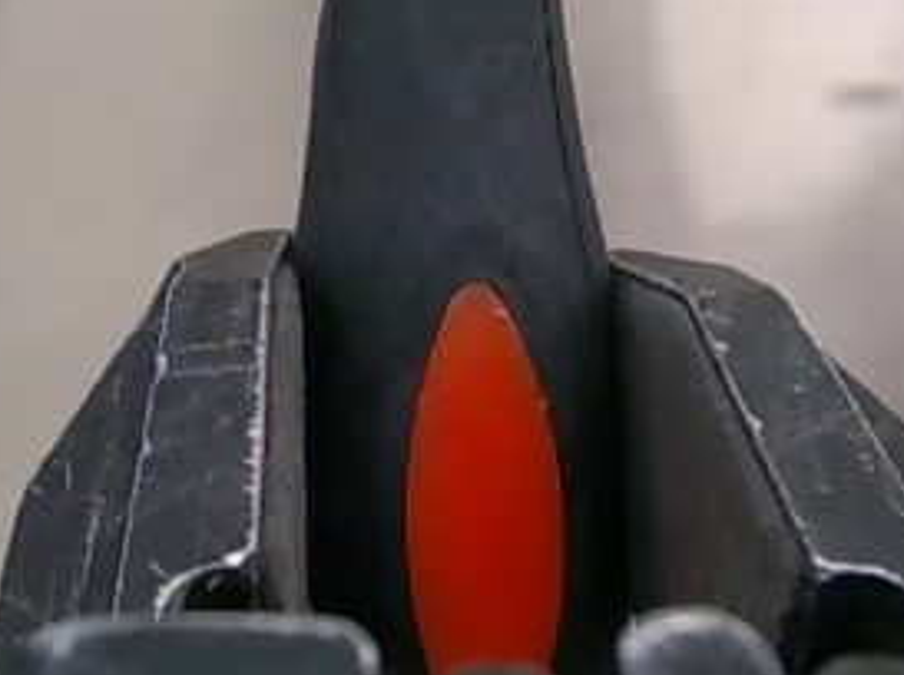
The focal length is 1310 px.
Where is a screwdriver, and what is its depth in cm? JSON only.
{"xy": [455, 282], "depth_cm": 8.6}
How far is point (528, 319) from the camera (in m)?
0.086
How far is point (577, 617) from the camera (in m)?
0.086
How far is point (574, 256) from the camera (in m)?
0.088
